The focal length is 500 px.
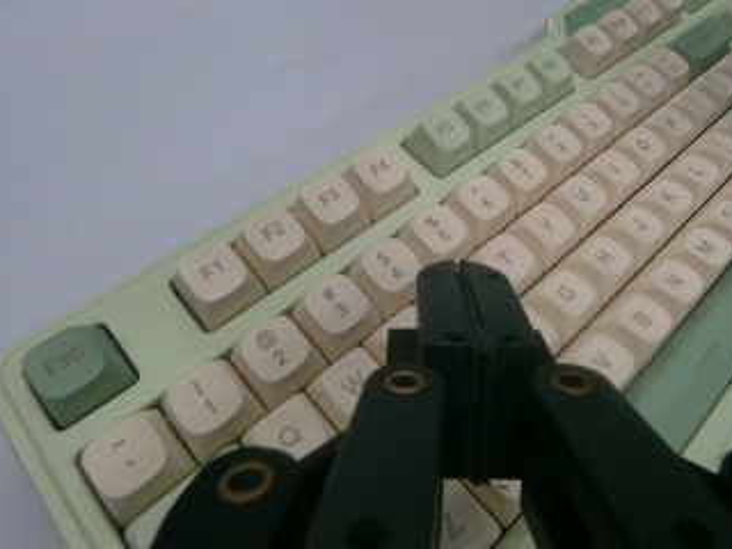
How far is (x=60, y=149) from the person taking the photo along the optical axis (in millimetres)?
210

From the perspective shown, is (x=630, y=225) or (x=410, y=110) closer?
(x=630, y=225)

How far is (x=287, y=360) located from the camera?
122 millimetres

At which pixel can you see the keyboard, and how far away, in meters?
[607,207], 0.155 meters

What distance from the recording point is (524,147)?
0.165 metres

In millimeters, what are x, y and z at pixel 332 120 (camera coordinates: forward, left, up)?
(221, 14, 68)

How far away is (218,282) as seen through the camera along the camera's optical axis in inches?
5.10

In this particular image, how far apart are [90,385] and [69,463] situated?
1.7cm

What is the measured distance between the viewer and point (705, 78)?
19.0 centimetres

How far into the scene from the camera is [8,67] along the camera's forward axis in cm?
24.0

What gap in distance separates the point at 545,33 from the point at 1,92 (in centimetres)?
24.1

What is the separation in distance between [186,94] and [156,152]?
0.037 metres

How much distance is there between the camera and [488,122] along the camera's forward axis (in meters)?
0.165

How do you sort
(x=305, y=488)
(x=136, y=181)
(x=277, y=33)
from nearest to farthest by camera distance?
1. (x=305, y=488)
2. (x=136, y=181)
3. (x=277, y=33)

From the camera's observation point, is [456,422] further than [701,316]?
No

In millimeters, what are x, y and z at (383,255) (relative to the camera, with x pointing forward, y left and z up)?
(137, -5, 5)

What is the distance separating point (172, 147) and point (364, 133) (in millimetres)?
80

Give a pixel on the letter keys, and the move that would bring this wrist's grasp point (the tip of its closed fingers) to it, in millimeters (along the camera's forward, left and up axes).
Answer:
[559, 293], offset (23, -36, 2)

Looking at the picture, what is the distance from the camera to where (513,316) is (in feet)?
0.255
